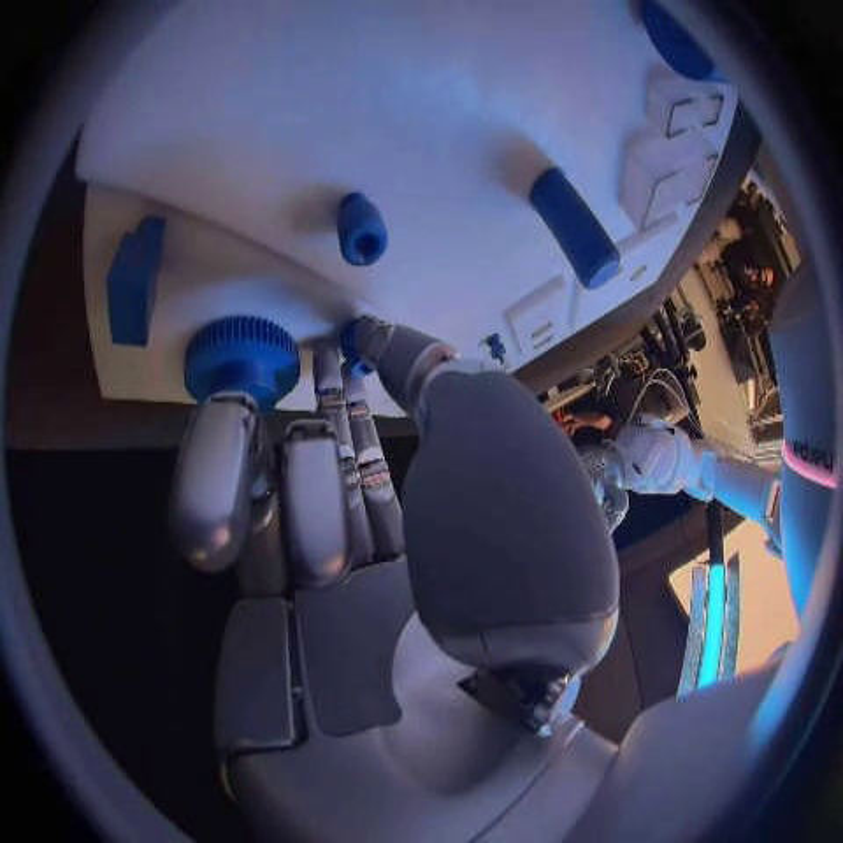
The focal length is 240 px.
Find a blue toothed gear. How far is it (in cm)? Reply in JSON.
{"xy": [243, 357], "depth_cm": 8.3}
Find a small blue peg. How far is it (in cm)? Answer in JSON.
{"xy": [364, 230], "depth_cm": 5.2}
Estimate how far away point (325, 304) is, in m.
0.094
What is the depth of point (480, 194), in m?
0.067
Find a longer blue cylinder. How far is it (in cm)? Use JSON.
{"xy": [575, 227], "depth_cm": 5.8}
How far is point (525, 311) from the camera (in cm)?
16.1
